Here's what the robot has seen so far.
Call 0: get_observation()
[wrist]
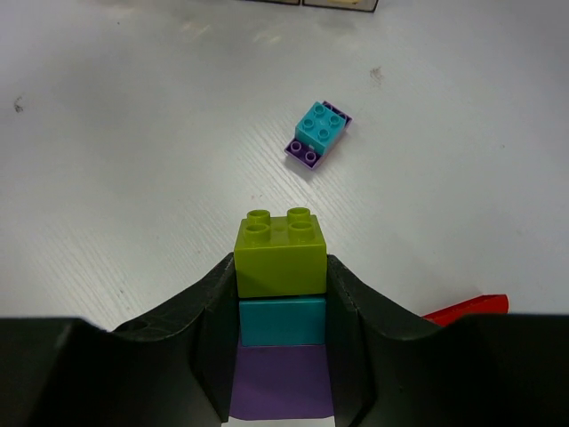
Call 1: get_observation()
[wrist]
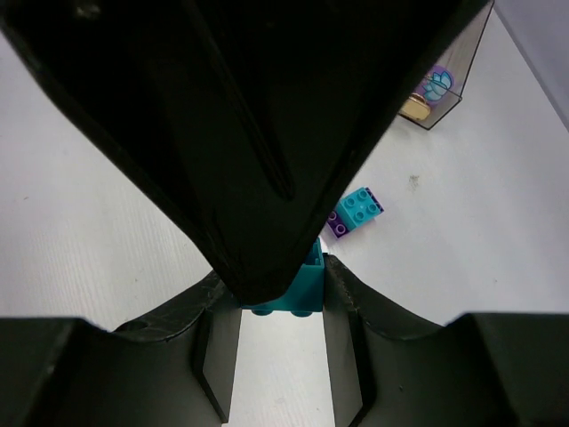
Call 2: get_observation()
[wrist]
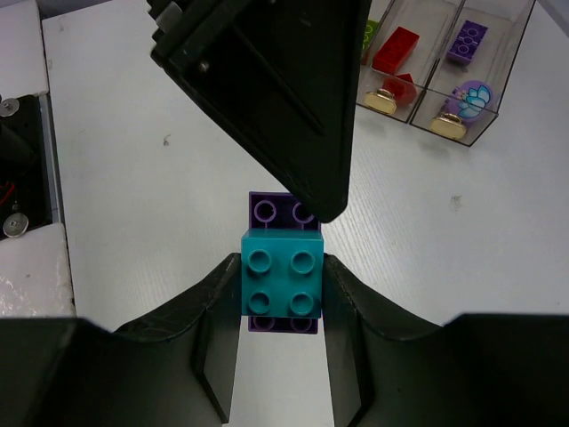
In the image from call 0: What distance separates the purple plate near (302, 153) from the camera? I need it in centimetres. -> 31.2 centimeters.
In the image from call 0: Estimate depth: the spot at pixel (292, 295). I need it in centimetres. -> 12.7 centimeters.
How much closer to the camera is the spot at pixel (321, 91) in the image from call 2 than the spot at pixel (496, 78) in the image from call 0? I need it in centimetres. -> 23.0 centimeters.
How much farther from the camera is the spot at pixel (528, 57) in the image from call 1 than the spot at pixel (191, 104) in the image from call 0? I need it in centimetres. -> 16.8 centimeters.
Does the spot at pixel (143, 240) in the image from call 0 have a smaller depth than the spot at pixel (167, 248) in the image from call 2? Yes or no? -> Yes.
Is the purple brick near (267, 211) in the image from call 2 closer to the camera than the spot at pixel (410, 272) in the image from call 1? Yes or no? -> Yes.
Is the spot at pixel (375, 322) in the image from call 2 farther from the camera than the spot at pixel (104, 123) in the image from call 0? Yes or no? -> No.
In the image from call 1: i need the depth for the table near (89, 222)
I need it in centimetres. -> 33.0 centimeters.
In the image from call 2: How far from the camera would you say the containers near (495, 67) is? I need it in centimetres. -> 45.7 centimeters.
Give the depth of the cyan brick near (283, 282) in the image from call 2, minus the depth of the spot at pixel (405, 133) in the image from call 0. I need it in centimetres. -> -20.2 centimeters.
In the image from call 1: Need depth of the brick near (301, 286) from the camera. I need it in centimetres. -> 12.9 centimeters.
